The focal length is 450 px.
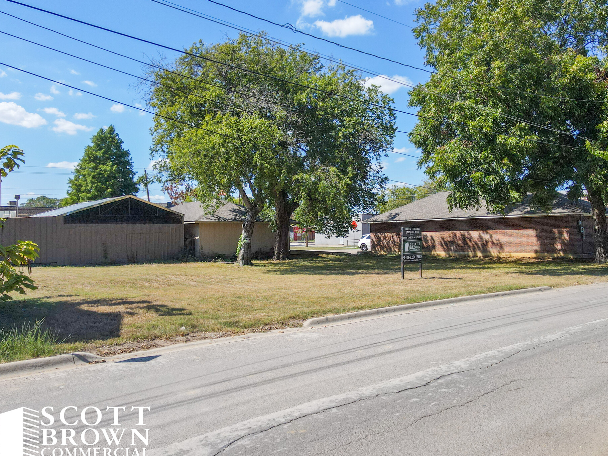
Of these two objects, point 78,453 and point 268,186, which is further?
point 268,186

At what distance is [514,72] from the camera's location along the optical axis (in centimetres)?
1859

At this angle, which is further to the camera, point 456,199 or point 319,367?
point 456,199

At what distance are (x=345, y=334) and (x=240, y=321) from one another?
2333mm

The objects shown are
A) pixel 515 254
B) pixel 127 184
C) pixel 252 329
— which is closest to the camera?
pixel 252 329

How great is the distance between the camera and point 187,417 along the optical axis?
15.4 feet

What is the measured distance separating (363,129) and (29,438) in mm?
23964

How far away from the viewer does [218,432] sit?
432 cm

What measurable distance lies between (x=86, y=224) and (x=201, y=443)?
2576 centimetres

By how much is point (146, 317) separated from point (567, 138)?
2051 cm

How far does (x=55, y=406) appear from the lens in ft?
16.8

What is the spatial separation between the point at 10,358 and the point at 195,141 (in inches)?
582

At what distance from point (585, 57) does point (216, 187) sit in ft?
57.9

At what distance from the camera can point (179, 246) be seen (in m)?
31.0

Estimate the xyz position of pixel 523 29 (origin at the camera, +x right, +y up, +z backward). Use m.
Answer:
(9.41, 8.50, -18.99)

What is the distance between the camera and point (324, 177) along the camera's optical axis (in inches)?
827

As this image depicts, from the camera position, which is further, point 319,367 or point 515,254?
point 515,254

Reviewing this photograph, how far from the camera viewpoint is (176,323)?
30.1ft

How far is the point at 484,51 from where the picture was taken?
1899 cm

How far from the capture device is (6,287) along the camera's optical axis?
8376 millimetres

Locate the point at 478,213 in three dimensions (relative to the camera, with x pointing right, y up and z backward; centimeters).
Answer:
(1200, 100, -3053)

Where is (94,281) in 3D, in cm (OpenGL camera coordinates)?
(-750, -194, -1639)

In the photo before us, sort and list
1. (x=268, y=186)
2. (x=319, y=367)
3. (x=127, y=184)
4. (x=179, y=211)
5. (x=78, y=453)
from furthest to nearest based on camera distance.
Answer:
1. (x=127, y=184)
2. (x=179, y=211)
3. (x=268, y=186)
4. (x=319, y=367)
5. (x=78, y=453)
